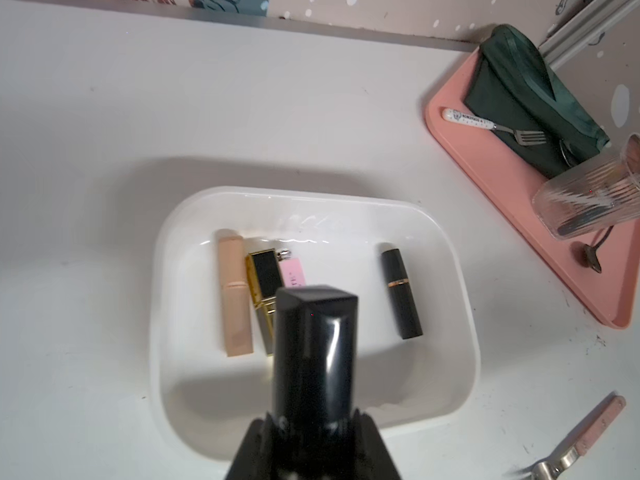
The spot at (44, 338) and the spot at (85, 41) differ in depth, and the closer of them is the spot at (44, 338).
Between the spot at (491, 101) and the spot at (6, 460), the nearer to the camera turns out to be the spot at (6, 460).
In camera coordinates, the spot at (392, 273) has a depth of 33.8 cm.
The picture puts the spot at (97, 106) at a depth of 28.9 cm.
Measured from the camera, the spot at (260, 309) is 27.7 cm away.
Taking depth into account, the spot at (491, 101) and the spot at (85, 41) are 49.9 cm apart.
